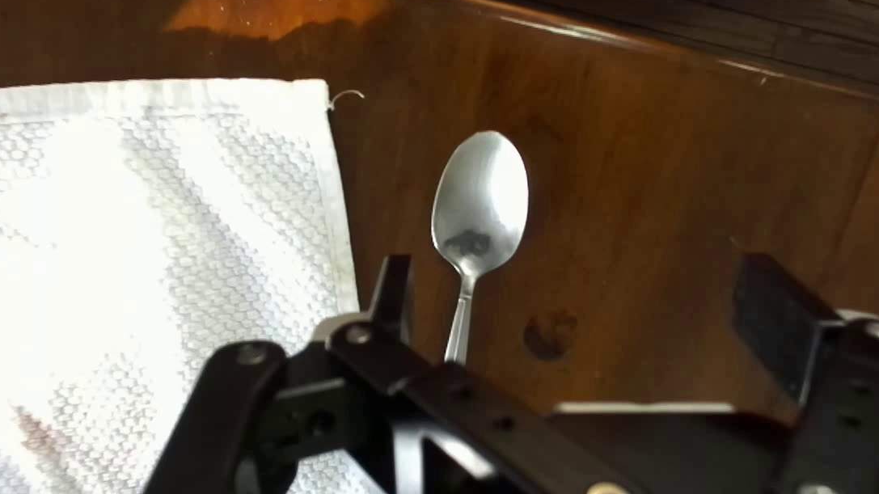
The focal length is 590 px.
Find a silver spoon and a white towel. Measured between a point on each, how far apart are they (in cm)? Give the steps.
Silver spoon: at (480, 203), depth ~ 21.4 cm
White towel: at (251, 235), depth ~ 22.1 cm
Difference across the image ~ 8.6 cm
Depth difference = 22.1 - 21.4 = 0.7 cm
Straight-line distance = sqrt(difference across the image**2 + depth difference**2) = sqrt(8.6**2 + 0.7**2) = 8.6 cm
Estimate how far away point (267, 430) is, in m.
0.095
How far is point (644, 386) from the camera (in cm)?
23.8
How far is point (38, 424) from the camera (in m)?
0.241
